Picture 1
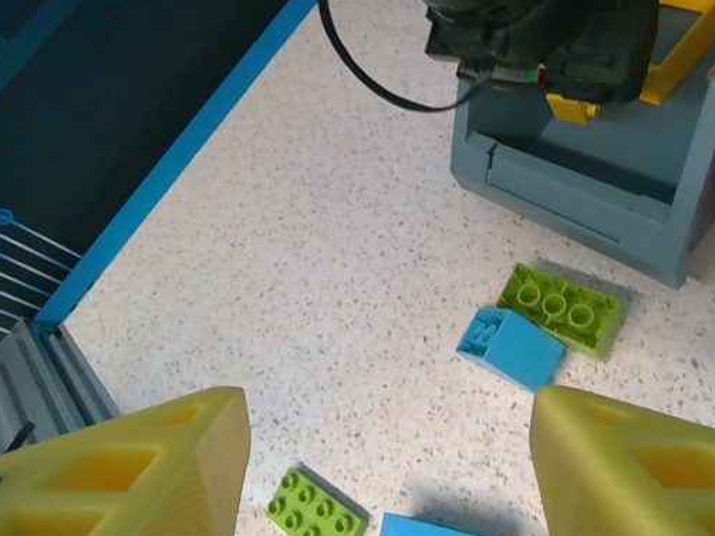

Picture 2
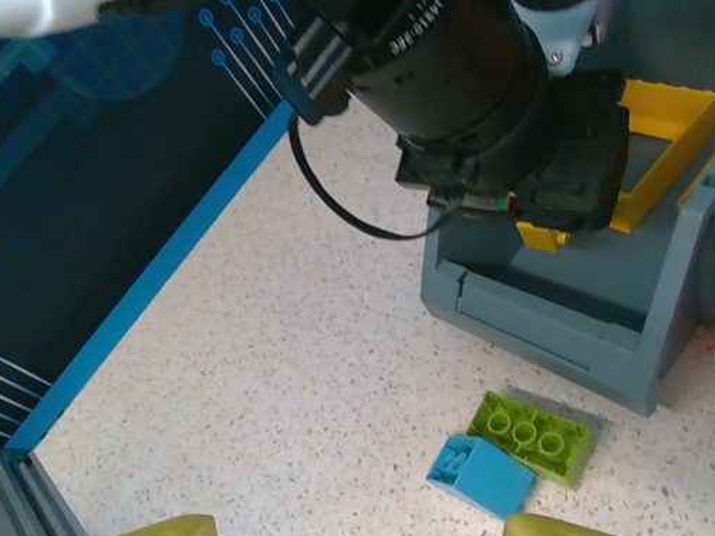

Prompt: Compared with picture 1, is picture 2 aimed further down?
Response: No.

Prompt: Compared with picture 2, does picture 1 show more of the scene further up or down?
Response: Down.

